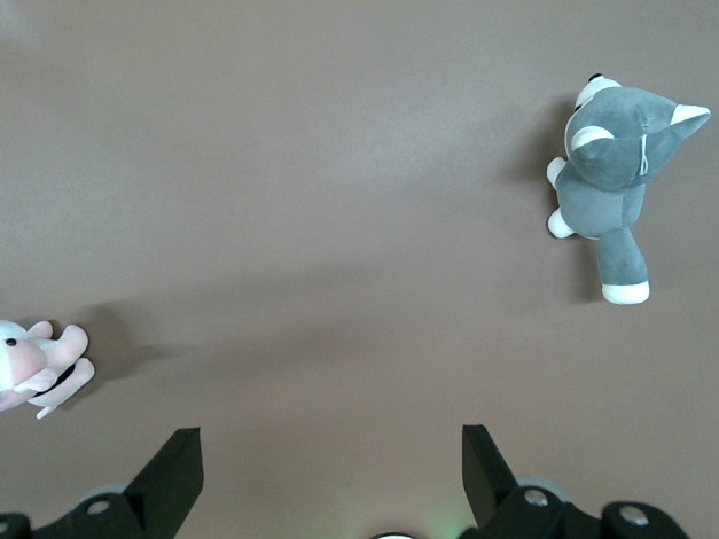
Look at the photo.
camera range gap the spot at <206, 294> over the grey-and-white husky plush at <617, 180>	16 centimeters
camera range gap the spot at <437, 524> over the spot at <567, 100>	11 centimeters
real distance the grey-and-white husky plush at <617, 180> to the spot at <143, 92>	62 centimeters
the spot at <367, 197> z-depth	63 centimeters
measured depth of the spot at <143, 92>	61 centimeters
